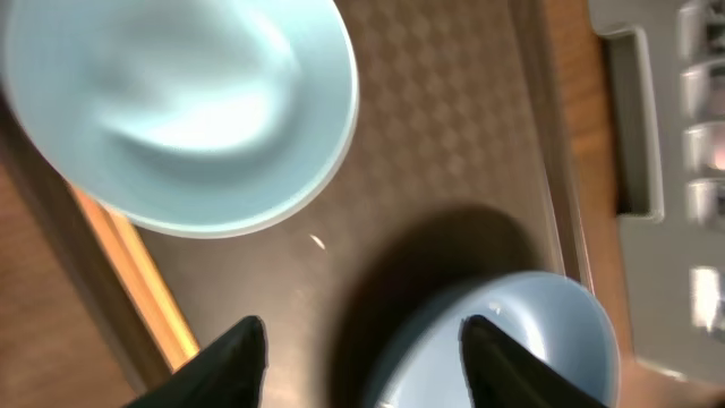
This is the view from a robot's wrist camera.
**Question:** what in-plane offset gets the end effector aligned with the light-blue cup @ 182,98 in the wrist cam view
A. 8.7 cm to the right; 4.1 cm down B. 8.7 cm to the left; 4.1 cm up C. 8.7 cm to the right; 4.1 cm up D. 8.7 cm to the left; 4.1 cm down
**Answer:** B

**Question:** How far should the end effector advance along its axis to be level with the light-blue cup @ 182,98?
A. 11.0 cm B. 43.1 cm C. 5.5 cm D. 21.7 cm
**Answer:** A

